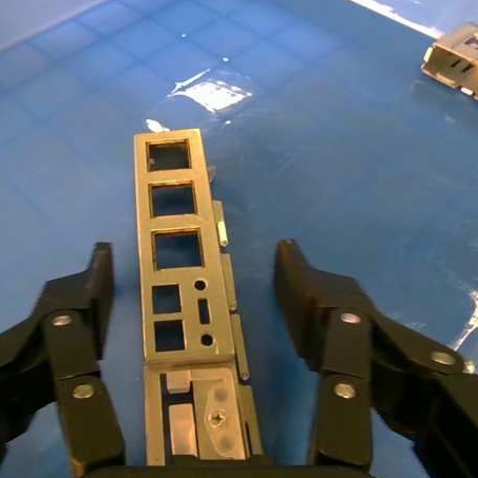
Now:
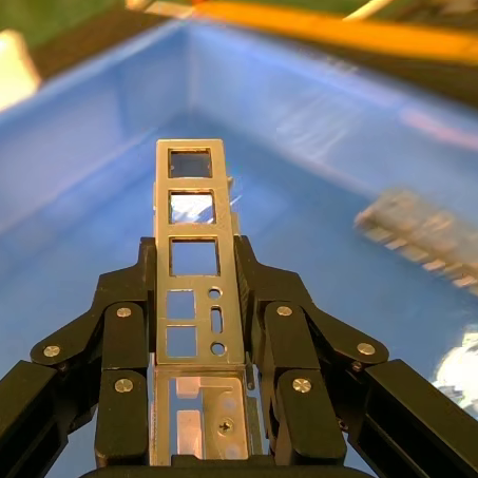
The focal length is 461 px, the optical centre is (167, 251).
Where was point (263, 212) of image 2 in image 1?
[305, 47]
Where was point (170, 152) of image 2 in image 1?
moved
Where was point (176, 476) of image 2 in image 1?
on the gripper
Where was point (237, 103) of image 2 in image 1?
out of view
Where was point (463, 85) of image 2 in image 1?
out of view
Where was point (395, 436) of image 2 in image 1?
on the gripper
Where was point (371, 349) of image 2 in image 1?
on the gripper
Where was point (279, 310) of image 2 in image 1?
on the gripper
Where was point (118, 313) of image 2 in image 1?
on the gripper
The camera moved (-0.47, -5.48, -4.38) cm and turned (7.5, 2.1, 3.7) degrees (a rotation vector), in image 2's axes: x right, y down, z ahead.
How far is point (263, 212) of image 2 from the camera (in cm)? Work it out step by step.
Match in image 1: (305, 47)
Lens distortion: small
With the camera's turn undone = (305, 47) rotated by (-7.5, -2.1, -3.7) degrees = (270, 110)
Shift in y = 110 - 212 = -102 px
Pixels from centre = 110 - 251 = -141 px
Depth = (focal length · move down - pixels from centre · move ahead) / shift = (461 · (-5.48) - (-141) · (-4.38)) / (-102) = (-2526.28 - 617.58) / (-102) = -3143.86 / (-102) = 30.8 cm
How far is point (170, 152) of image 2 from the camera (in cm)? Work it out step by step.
Match in image 1: it moved, so can't triangulate
Estimated depth ≈ 19.4 cm
